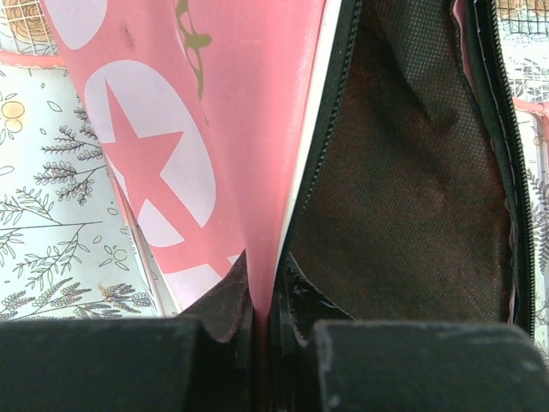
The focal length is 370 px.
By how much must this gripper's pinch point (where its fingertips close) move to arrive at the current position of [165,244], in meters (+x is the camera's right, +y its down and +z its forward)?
(-0.059, 0.001, 0.058)

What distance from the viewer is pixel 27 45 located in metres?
0.234

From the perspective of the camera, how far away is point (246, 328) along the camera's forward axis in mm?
75

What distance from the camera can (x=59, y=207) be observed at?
237 mm

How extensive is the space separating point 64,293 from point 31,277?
0.022m

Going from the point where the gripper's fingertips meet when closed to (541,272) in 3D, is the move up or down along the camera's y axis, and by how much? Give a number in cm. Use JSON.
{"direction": "down", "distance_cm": 3.7}

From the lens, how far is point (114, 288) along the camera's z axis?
9.54 inches

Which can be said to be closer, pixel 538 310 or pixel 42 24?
pixel 42 24

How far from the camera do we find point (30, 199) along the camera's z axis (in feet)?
0.764

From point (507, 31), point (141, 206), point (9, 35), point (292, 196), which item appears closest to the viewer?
point (292, 196)

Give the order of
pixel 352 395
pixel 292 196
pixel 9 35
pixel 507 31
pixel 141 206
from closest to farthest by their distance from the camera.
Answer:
pixel 352 395
pixel 292 196
pixel 141 206
pixel 9 35
pixel 507 31

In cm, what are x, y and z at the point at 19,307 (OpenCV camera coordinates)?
(-16.2, 6.4, 23.0)

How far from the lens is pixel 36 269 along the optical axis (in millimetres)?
233

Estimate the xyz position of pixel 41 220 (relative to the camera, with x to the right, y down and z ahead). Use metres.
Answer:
(-0.149, 0.009, 0.234)

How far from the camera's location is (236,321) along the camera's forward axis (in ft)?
0.250

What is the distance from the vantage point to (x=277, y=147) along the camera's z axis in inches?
3.71

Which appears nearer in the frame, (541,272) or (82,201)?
(82,201)

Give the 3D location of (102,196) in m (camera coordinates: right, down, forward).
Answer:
(-0.113, -0.006, 0.242)

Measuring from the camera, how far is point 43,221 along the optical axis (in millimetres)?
234

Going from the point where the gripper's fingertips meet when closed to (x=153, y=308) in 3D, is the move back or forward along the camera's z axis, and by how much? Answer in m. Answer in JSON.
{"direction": "forward", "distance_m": 0.098}

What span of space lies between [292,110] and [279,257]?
3.9 centimetres

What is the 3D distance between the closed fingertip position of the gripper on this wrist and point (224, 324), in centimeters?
7.5

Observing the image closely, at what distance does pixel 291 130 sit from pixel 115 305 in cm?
20.4

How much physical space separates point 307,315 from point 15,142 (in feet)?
0.778

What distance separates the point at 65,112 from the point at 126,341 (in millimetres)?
250

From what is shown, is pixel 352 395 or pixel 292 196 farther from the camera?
pixel 292 196

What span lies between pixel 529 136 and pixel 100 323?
0.374m
